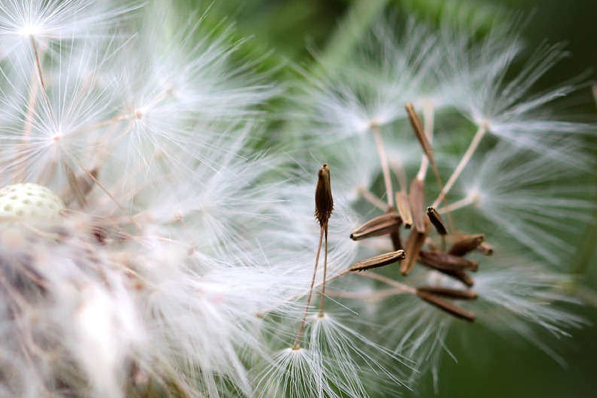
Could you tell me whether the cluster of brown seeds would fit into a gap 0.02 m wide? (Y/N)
Y

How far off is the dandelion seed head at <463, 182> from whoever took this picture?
0.076 m.

